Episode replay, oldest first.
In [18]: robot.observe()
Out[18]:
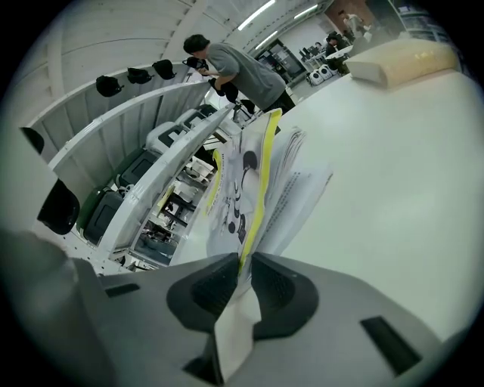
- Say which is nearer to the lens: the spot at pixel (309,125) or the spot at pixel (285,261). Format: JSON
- {"result": "spot at pixel (285,261)"}
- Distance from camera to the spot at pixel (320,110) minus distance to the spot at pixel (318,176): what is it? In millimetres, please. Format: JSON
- {"result_mm": 74}
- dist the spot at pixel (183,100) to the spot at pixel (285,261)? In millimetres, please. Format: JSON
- {"result_mm": 1409}
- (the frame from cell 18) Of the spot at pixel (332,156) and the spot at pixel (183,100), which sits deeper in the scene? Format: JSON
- {"result": "spot at pixel (183,100)"}
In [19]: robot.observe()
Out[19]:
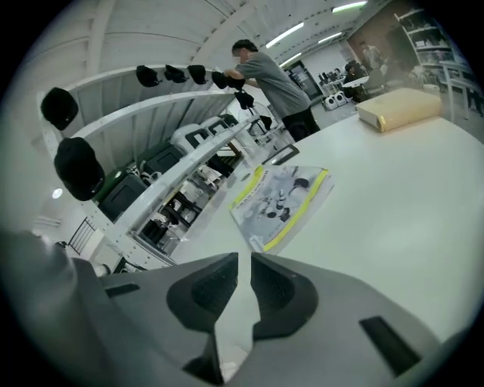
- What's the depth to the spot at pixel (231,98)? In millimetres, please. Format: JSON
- {"result_mm": 1214}
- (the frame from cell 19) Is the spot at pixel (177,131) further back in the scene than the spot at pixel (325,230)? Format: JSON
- {"result": true}
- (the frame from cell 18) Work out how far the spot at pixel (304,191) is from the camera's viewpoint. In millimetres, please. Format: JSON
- {"result_mm": 108}
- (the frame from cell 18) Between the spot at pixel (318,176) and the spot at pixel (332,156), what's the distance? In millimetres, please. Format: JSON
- {"result_mm": 38}
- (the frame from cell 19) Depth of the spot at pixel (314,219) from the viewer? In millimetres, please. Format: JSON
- {"result_mm": 162}
